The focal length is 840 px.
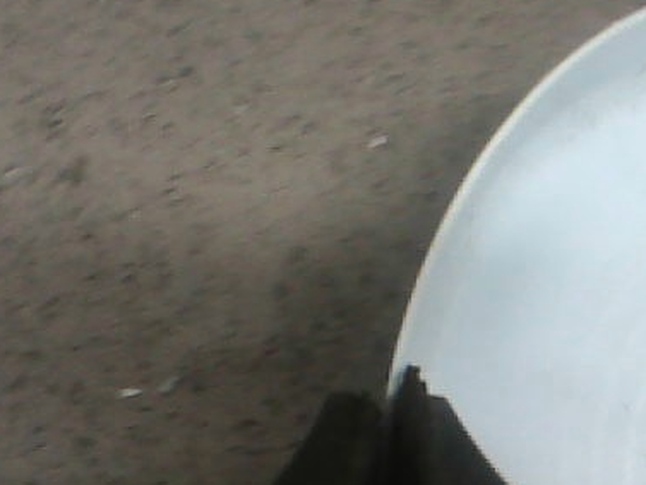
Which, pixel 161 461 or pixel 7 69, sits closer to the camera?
pixel 161 461

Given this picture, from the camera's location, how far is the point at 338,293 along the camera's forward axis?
20.6 cm

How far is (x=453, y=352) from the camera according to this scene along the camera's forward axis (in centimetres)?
15.9

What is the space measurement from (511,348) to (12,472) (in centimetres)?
10.9

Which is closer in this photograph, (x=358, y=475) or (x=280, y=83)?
(x=358, y=475)

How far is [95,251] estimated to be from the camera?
0.203m

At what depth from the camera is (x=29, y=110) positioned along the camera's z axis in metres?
0.213

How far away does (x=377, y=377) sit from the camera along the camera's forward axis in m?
0.200

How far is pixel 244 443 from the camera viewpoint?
0.191 meters

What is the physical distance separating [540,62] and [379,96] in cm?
4.9

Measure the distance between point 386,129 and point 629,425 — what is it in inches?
3.91

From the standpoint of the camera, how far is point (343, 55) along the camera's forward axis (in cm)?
22.7

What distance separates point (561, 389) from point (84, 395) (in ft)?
0.341

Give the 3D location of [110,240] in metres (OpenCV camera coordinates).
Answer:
(-0.050, 0.000, 0.204)

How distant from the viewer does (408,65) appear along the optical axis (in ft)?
0.751

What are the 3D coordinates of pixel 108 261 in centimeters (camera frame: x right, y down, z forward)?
(-5.0, 0.5, 20.2)

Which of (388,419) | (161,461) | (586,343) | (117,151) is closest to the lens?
(388,419)

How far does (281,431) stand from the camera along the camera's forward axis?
193 millimetres

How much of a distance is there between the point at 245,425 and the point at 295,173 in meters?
0.064

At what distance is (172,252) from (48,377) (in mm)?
39

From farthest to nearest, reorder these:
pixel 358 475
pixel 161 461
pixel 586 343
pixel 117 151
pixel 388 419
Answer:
1. pixel 117 151
2. pixel 161 461
3. pixel 586 343
4. pixel 388 419
5. pixel 358 475

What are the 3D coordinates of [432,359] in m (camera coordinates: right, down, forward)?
(0.021, 0.022, 0.158)

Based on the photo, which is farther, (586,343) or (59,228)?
(59,228)
